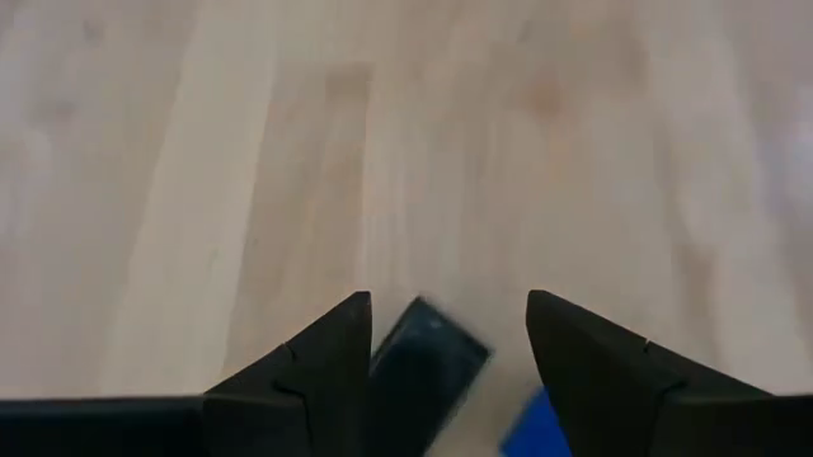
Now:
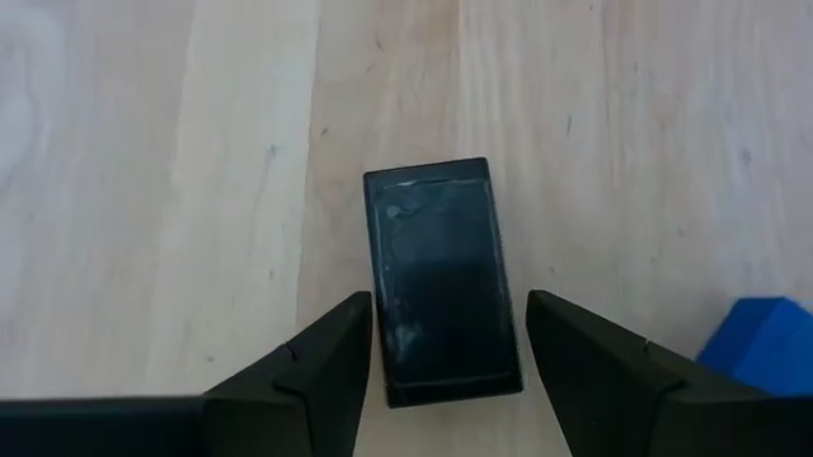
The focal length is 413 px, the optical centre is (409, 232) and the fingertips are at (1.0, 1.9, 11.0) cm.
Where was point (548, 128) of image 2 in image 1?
[423, 252]
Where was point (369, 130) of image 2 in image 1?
[291, 240]
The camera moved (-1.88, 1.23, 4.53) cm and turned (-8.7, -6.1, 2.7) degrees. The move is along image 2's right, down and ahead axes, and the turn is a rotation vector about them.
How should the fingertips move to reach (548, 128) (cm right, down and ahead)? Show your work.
Match in image 1: (423, 252)
Lens distortion: small
Corrected for the turn = (423, 252) rotated by (8.7, 6.1, -2.7) degrees = (467, 187)
Parallax in x = 467 - 548 = -81 px
Pixels from centre = 467 - 409 = 58 px
Depth = (focal length * move right - pixels from centre * move ahead) / parallax = (413 * (-1.88) - 58 * 4.53) / (-81) = (-776.44 - 262.74) / (-81) = -1039.18 / (-81) = 12.8 cm
Right of the camera = (x - centre x) * depth / focal length = (548 - 409) * 12.8 / 413 = 4.3 cm
Down from the camera = (y - centre y) * depth / focal length = (128 - 232) * 12.8 / 413 = -3.2 cm
From the fingertips = (right, down, depth) - fingertips = (4.3, -3.2, 12.8) - (1.0, 1.9, 11.0) = (3.3, -5.1, 1.8) cm
If I closed now, would that point be between the fingertips? no
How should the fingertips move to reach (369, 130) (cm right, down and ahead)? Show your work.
Match in image 1: (291, 240)
Lens distortion: small
Corrected for the turn = (291, 240) rotated by (8.7, 6.1, -2.7) degrees = (336, 182)
Parallax in y = 182 - 130 = 52 px
Pixels from centre = 182 - 232 = -50 px
Depth = (focal length * move down - pixels from centre * move ahead) / parallax = (413 * 1.23 - (-50) * 4.53) / 52 = (507.99 - (-226.5)) / 52 = 734.49 / 52 = 14.1 cm
Right of the camera = (x - centre x) * depth / focal length = (369 - 409) * 14.1 / 413 = -1.4 cm
Down from the camera = (y - centre y) * depth / focal length = (130 - 232) * 14.1 / 413 = -3.5 cm
From the fingertips = (right, down, depth) - fingertips = (-1.4, -3.5, 14.1) - (1.0, 1.9, 11.0) = (-2.4, -5.4, 3.1) cm
If I closed now, would that point be between the fingertips? no
